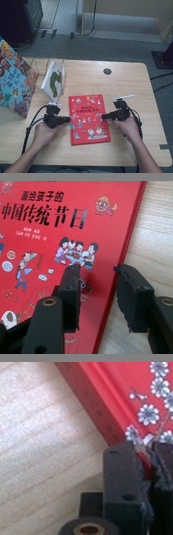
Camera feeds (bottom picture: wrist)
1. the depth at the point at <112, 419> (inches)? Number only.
3.9
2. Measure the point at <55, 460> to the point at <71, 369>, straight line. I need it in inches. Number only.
1.0
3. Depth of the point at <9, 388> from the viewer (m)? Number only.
0.110
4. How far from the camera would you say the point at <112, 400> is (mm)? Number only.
98
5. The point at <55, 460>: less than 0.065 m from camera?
no
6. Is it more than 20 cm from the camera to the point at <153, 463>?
no
